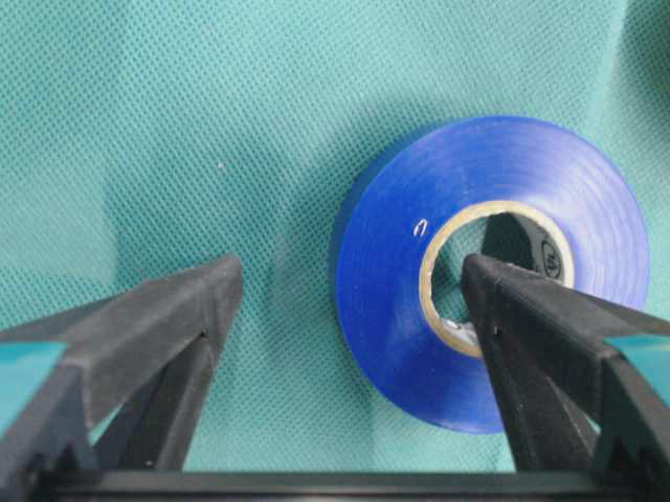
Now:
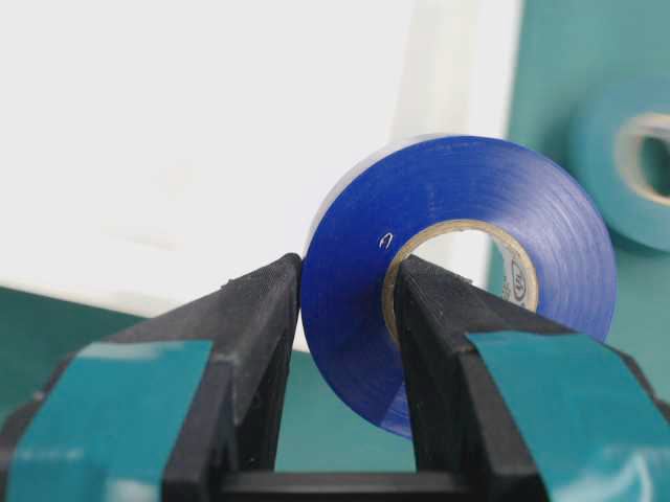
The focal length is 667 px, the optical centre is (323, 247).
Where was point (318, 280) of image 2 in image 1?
moved
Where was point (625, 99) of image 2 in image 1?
out of view
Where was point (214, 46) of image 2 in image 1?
out of view
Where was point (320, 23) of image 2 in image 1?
out of view
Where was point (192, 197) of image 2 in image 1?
out of view
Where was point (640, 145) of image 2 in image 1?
out of view
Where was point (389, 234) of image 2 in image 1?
moved
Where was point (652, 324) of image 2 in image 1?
out of view
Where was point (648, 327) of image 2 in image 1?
out of view
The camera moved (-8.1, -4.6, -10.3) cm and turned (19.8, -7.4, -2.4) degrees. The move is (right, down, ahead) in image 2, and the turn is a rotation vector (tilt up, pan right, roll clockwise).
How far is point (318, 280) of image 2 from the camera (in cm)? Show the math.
Match in image 1: it moved, so can't triangulate
Estimated depth ≈ 13.6 cm
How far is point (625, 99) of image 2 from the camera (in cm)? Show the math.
Match in image 1: out of view, so can't triangulate
Estimated depth ≈ 26.6 cm
